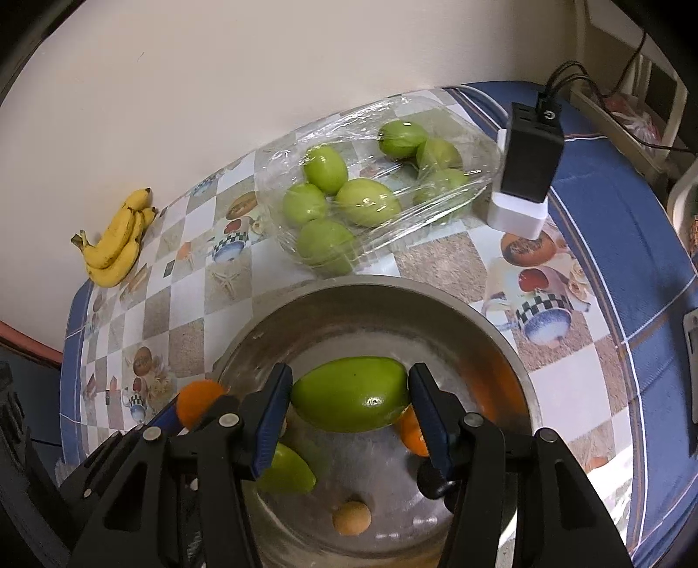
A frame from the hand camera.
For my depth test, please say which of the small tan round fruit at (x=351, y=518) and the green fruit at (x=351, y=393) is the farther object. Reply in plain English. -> Between the green fruit at (x=351, y=393) and the small tan round fruit at (x=351, y=518), the one that lies farther from the camera is the small tan round fruit.
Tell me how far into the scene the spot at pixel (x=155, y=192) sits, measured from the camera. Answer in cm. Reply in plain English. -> From where the picture was taken, the spot at pixel (x=155, y=192) is about 36.3 centimetres away.
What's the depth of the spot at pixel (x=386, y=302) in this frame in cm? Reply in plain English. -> In this image, the depth of the spot at pixel (x=386, y=302) is roughly 17.9 centimetres.
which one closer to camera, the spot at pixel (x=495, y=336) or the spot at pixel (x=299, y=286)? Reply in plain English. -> Comparing how far the spot at pixel (x=495, y=336) and the spot at pixel (x=299, y=286) are from the camera, the nearer is the spot at pixel (x=495, y=336).
